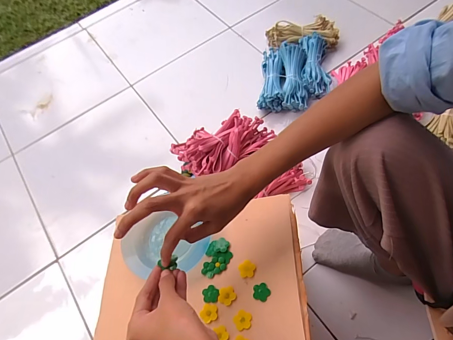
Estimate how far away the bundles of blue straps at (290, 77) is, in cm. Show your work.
Opposite edges: (302, 36), (302, 110)
Physical size ≈ 22.0 cm
Apparent size = 110 - 36 = 74 px
Focal length ≈ 290 px
Distance from the camera = focal length * physical size / apparent size = 290 * 22.0 / 74 = 86.2 cm
